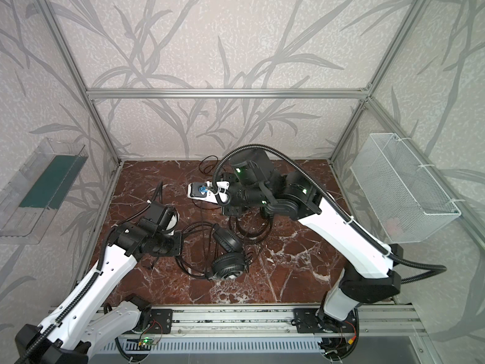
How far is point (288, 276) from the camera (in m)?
0.851
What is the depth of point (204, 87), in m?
0.972
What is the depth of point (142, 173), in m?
1.180
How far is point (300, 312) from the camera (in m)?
0.769
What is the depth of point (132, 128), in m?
1.122
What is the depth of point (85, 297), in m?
0.419
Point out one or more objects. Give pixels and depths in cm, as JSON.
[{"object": "aluminium frame crossbar", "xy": [91, 92], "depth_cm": 95.5}]
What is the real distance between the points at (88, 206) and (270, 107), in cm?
94.2
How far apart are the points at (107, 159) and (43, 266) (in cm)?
59.3
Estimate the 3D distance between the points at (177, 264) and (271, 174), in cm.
43.7
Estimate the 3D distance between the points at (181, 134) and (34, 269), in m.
0.785
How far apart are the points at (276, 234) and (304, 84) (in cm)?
64.6
